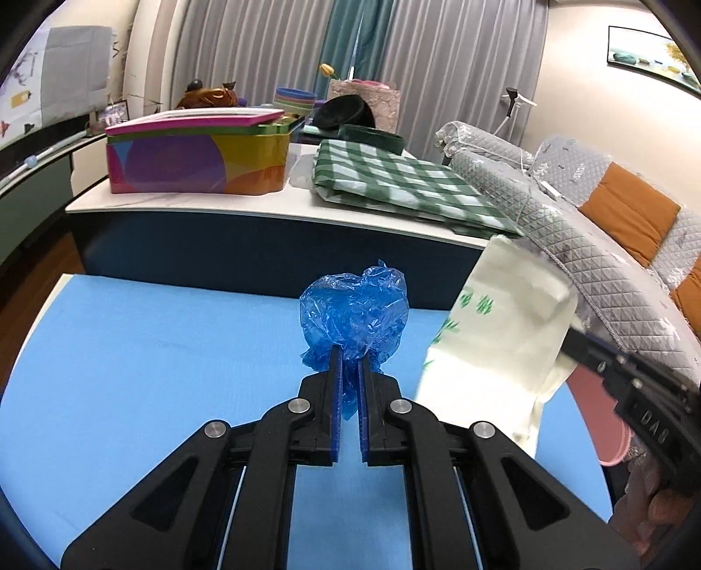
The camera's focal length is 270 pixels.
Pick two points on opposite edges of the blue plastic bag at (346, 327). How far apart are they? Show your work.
True size ~ 5.2 cm
Endpoints: (300, 297), (389, 356)
Apparent size = sqrt((389 - 300)**2 + (356 - 297)**2) = 107 px
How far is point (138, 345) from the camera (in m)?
0.198
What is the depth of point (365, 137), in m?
0.475
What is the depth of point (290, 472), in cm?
5.2
